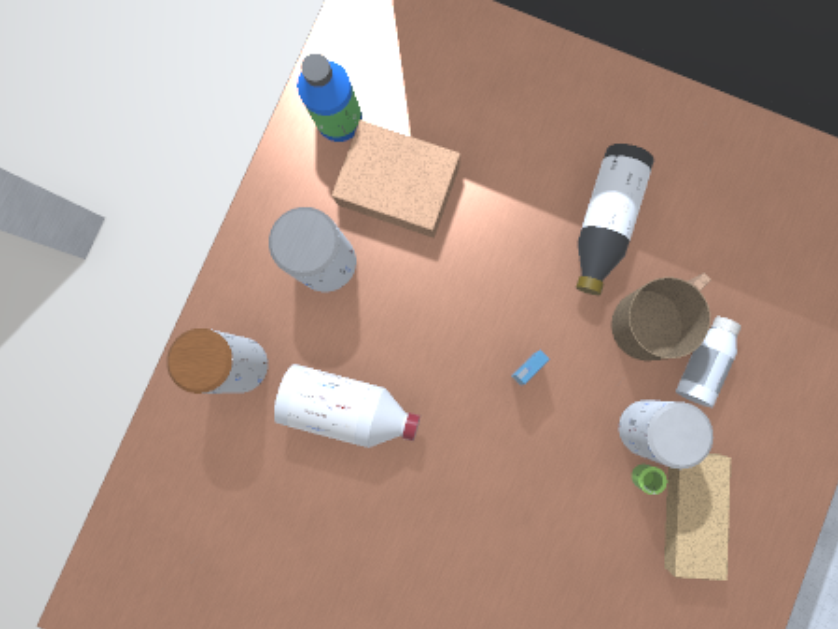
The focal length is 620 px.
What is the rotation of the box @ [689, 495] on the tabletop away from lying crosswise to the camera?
approx. 86°
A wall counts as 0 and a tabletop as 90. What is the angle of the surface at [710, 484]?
approx. 90°
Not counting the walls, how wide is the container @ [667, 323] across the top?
approx. 8.5 centimetres
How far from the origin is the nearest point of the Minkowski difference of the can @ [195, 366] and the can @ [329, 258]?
approx. 8.9 centimetres
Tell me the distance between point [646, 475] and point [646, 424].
approx. 12.9 centimetres
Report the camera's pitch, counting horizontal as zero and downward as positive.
approx. 82°
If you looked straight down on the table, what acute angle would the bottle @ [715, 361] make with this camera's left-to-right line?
approx. 64°
